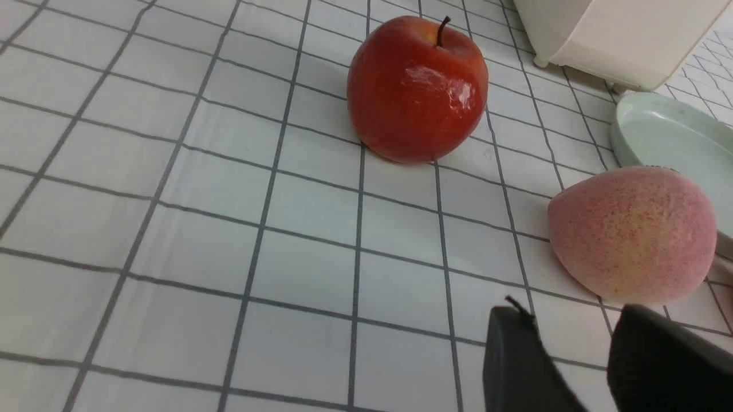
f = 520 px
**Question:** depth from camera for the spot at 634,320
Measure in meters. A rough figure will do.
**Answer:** about 0.11 meters

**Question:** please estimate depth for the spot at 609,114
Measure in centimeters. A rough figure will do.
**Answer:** about 47 centimeters

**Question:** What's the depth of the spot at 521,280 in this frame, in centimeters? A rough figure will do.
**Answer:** about 29 centimeters

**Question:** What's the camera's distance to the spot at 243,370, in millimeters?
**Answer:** about 205 millimeters

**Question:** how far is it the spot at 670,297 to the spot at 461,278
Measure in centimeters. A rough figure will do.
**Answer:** about 10 centimeters

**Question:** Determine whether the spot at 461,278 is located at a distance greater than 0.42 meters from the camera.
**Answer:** no

